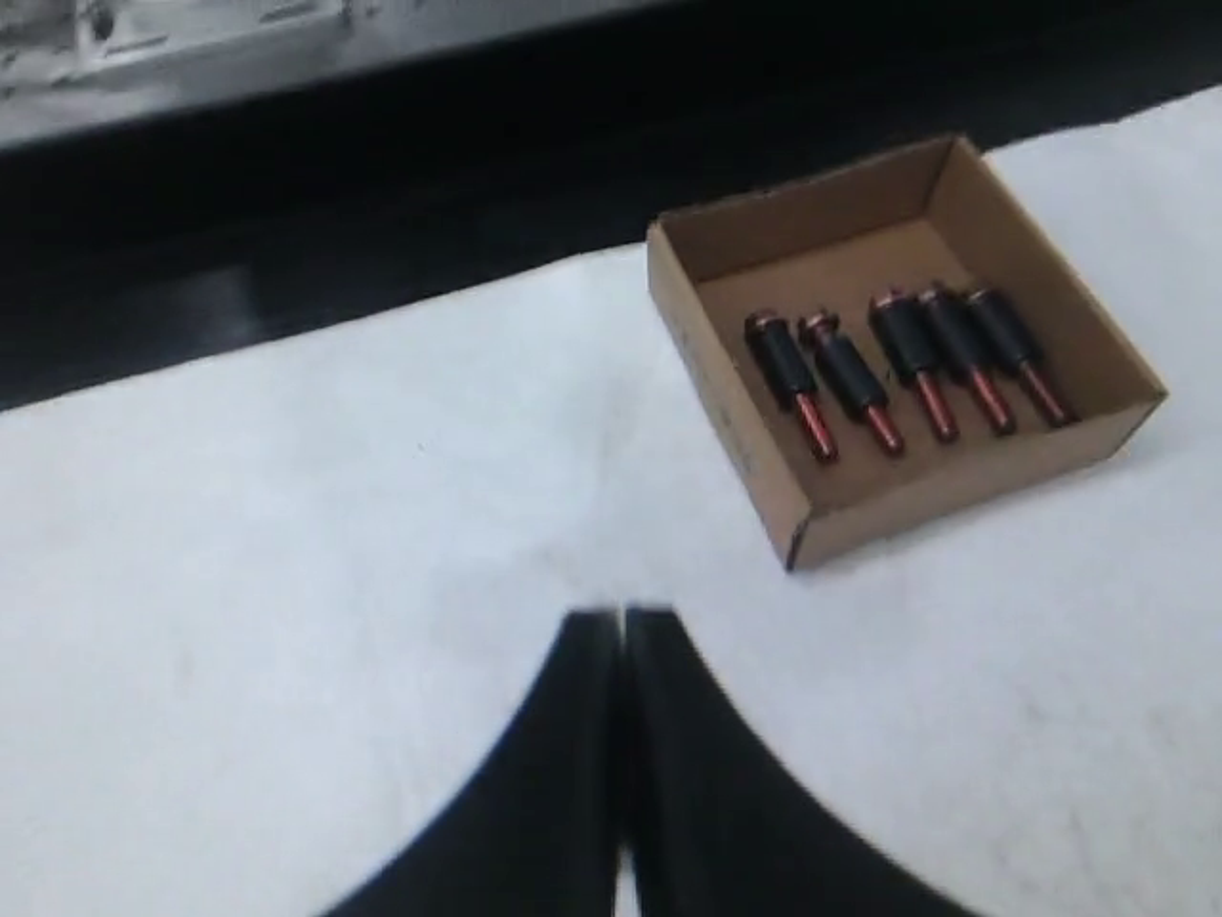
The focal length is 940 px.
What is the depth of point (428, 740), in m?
0.354
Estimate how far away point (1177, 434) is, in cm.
41.8
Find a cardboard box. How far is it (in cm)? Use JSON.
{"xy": [955, 480], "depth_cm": 36.8}
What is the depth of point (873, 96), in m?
0.559
